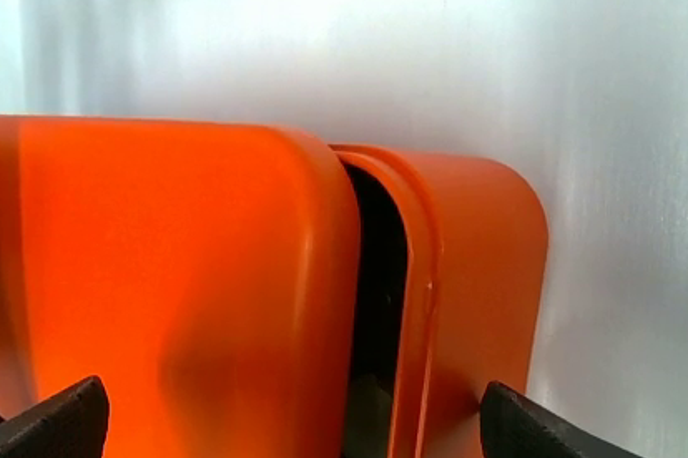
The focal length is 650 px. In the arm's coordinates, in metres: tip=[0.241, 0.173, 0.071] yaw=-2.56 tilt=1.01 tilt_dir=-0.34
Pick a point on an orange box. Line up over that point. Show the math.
Orange box: at (165, 258)
Spot straight below the gripper: (291, 401)
Error right in the image ≈ -0.032 m
Error up in the image ≈ 0.032 m
Image right, in the arm's axes = (cos(yaw), sin(yaw)) = (cos(-2.56), sin(-2.56)) = (-0.836, -0.549)
Image up, in the arm's axes = (-sin(yaw), cos(yaw)) = (0.549, -0.836)
Move = error right · image right + error up · image up = -0.032 · (-0.836, -0.549) + 0.032 · (0.549, -0.836) = (0.044, -0.009) m
New position = tip + move = (0.241, 0.173) + (0.044, -0.009) = (0.285, 0.164) m
Distance to move = √(0.044² + (-0.009)²) = 0.045 m
Already lined up (within 0.02 m)? 0.045 ≥ 0.02, so no
